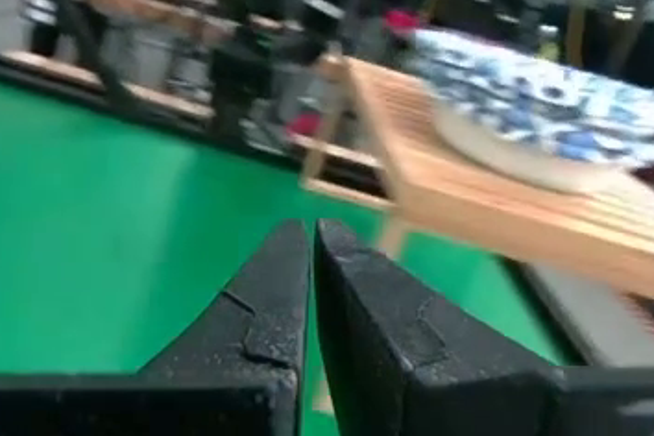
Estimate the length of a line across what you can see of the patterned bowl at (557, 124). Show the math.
Physical size ~ 7.4 cm
Opposite edges: (520, 177), (554, 64)
Size in the image = sqrt((554 - 520)**2 + (177 - 64)**2) = 118 px
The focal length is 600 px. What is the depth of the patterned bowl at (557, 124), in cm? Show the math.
Distance from the camera = focal length * physical size / size in the image = 600 * 7.4 / 118 = 37.6 cm
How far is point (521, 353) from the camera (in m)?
0.06
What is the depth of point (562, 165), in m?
0.36
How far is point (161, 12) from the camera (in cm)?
125.0
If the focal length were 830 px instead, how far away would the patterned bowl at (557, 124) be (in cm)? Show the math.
Distance from the camera = focal length * physical size / size in the image = 830 * 7.4 / 118 = 52.1 cm
